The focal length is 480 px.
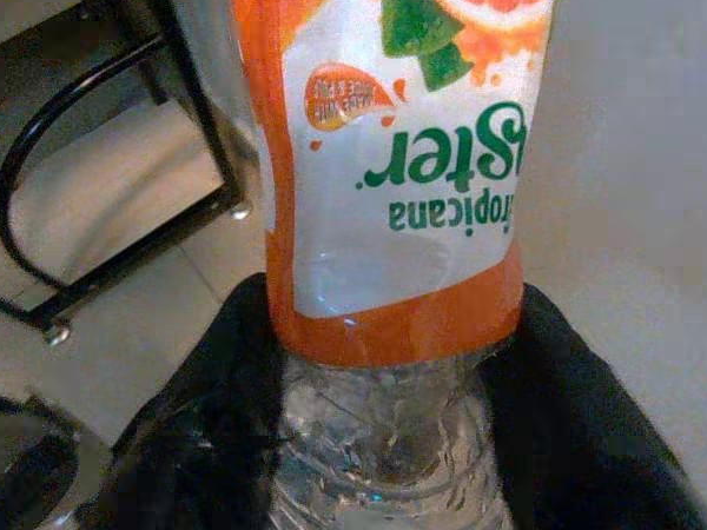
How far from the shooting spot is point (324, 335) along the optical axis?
2.58 inches

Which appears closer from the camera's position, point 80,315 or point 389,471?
point 389,471

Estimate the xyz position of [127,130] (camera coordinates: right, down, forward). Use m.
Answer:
(-0.367, -0.219, 0.765)

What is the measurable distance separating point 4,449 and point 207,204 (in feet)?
1.522

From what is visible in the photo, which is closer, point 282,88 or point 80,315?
point 282,88

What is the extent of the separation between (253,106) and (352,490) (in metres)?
0.063

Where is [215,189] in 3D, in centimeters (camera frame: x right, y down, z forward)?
(-21.2, -11.6, 72.4)

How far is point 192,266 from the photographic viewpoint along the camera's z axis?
71.8cm

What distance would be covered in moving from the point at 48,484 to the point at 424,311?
0.397m

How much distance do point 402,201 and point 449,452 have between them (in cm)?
4.3

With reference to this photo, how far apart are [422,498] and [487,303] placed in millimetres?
37

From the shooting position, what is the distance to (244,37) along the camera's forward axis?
0.196ft

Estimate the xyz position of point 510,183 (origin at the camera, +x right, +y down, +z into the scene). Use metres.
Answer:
(0.021, -0.011, 0.064)

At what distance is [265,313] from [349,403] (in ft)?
0.061

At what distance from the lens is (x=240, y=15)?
0.059 m

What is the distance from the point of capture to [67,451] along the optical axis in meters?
0.367

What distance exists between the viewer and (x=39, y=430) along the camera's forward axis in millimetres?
349

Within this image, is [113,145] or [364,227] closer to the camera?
[364,227]

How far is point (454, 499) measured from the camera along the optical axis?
0.080 metres

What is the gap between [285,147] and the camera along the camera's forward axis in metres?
0.061

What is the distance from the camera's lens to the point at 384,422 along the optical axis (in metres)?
0.073
